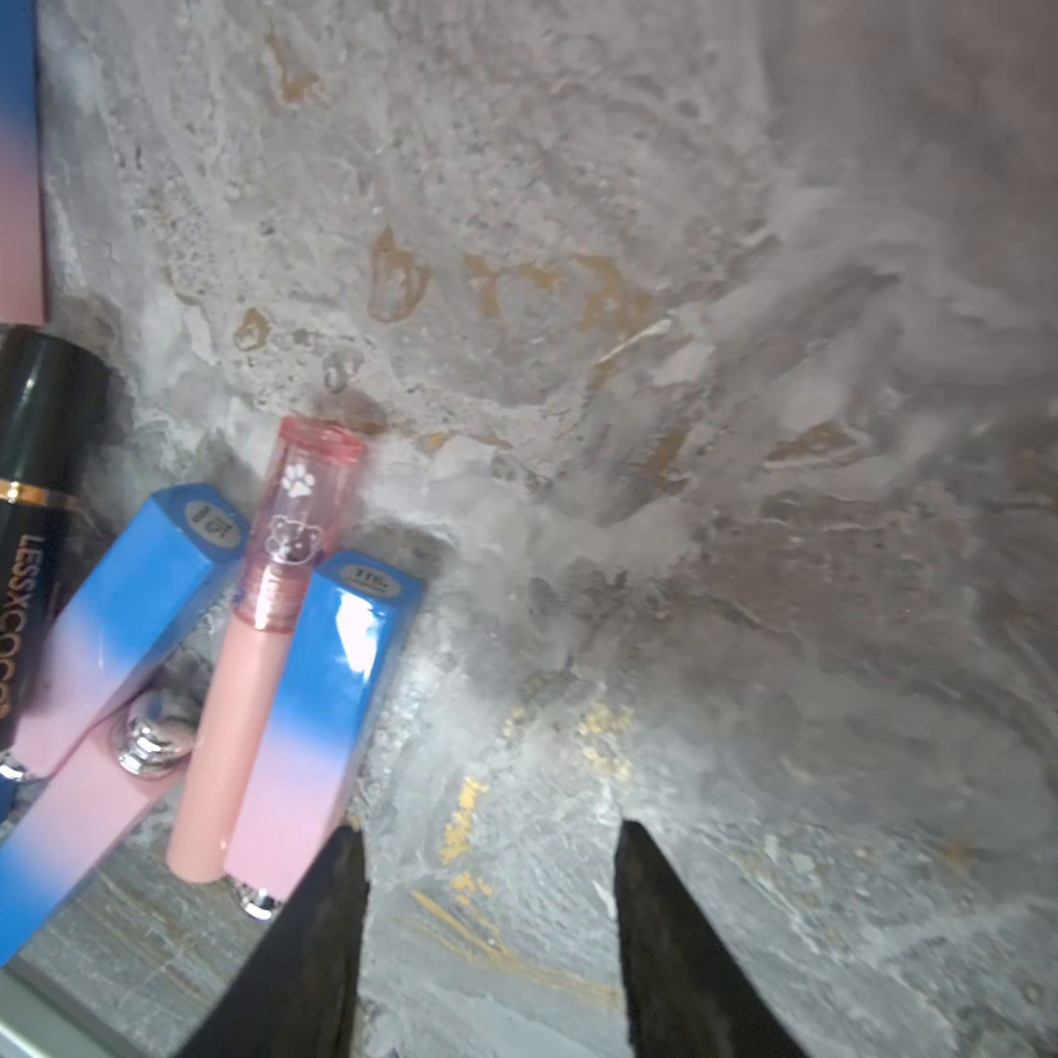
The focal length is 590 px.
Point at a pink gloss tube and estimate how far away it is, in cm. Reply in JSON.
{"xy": [318, 453], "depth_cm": 11.5}
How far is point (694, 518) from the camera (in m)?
0.12
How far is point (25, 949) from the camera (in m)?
0.17
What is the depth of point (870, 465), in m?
0.11
